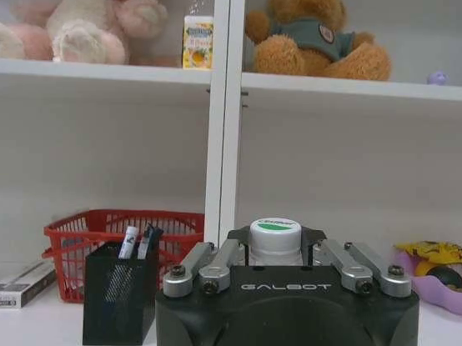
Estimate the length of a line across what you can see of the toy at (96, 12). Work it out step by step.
Real size ≈ 24.8 cm
Opposite edges: (13, 12), (166, 12)
Size in the image = 166 − 13 = 153 px
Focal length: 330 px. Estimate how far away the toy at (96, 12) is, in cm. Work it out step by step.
Distance = focal length × real size ÷ size in the image = 330 × 24.8 ÷ 153 = 53.5 cm
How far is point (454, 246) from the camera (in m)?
0.598
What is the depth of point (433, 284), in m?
0.511
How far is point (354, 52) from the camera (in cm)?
47.0
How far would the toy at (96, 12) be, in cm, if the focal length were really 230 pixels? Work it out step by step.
Distance = focal length × real size ÷ size in the image = 230 × 24.8 ÷ 153 = 37.3 cm
